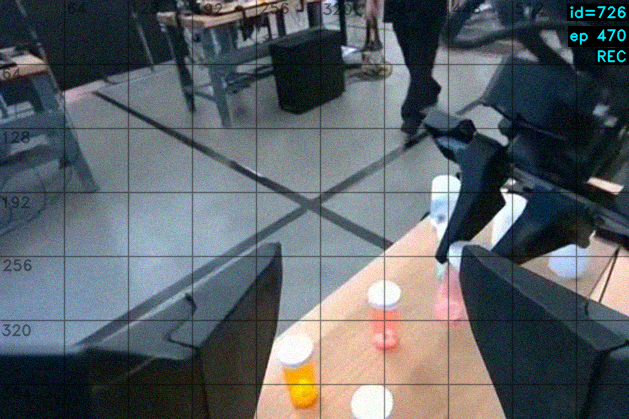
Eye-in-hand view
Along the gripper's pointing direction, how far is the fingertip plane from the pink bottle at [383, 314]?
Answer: Around 19.8 centimetres to go.
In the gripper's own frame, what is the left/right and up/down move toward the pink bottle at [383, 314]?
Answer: Translate 2.4 centimetres to the right and 16.0 centimetres down.
